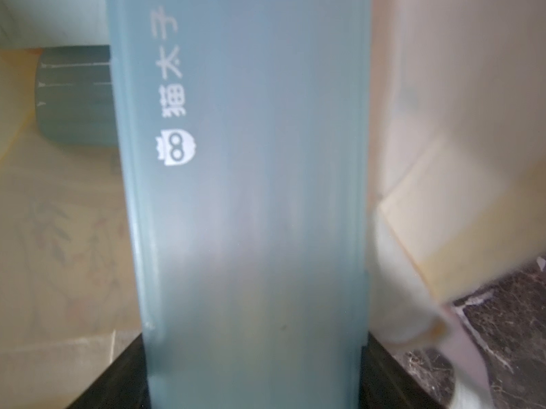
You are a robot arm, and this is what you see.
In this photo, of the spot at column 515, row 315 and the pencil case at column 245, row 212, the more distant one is the spot at column 515, row 315.
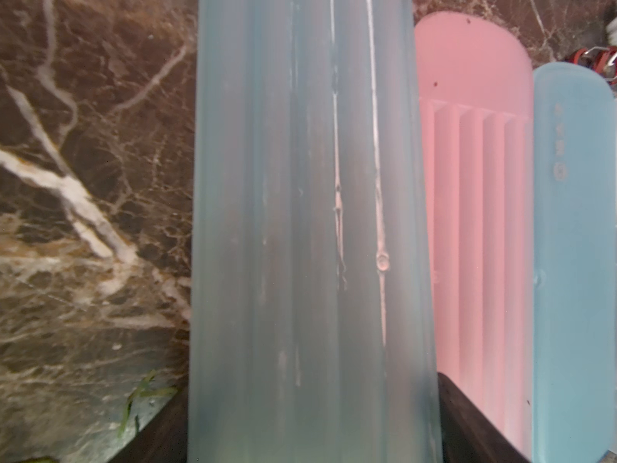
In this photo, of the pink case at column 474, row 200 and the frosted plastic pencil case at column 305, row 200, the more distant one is the pink case.
